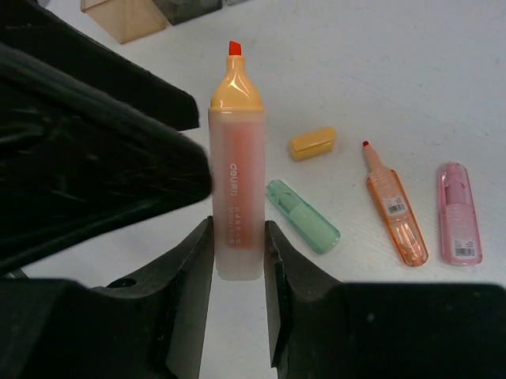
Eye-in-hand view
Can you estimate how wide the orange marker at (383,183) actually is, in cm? about 2.4 centimeters
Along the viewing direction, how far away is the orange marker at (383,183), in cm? about 27.0 centimeters
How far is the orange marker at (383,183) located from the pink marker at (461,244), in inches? about 3.0 inches
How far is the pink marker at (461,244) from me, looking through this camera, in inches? about 9.5 inches
